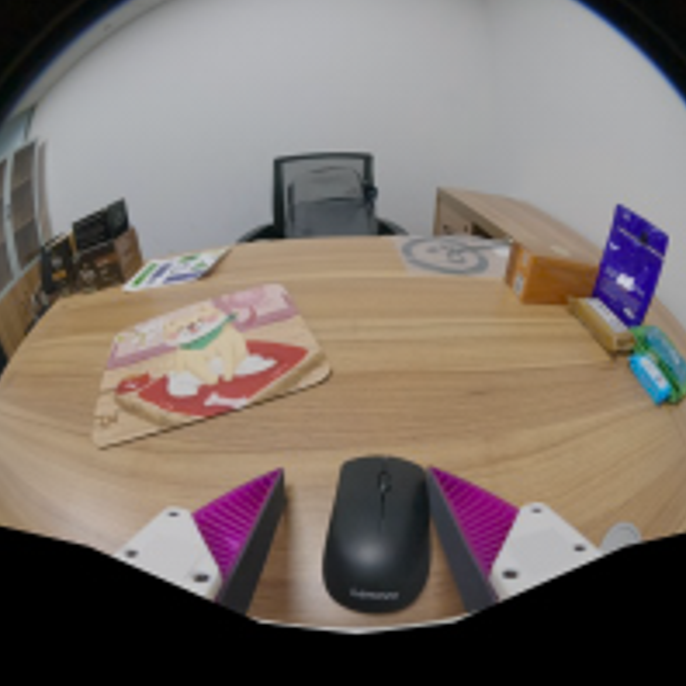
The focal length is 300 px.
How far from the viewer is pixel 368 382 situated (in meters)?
0.271

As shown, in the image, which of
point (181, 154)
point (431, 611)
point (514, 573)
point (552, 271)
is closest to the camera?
point (514, 573)

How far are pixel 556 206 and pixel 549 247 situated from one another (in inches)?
37.52

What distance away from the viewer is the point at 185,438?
0.223 metres

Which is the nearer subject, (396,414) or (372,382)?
(396,414)

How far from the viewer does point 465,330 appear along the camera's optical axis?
32.9cm

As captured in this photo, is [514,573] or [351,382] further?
[351,382]

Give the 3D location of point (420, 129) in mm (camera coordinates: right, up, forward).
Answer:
(399, 1157, 1290)

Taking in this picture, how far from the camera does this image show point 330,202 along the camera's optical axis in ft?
3.456

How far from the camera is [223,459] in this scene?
8.25 inches

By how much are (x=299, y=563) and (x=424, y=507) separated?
8.5 centimetres

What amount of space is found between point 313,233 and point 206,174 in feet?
3.136

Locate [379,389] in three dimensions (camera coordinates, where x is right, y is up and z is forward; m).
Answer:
(0.032, -0.041, 0.264)

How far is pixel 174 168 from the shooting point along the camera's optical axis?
1.344 m

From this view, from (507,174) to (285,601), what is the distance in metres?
1.836

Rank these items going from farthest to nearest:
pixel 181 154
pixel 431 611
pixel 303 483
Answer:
1. pixel 181 154
2. pixel 303 483
3. pixel 431 611

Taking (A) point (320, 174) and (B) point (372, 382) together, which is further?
(A) point (320, 174)

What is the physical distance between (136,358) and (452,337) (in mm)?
369

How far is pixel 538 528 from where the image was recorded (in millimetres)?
75

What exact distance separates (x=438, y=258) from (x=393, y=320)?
0.219 metres

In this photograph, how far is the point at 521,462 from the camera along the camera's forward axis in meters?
0.195

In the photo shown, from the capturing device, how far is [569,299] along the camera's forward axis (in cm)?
36.4

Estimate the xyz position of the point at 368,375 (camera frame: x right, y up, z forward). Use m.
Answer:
(0.024, -0.030, 0.277)
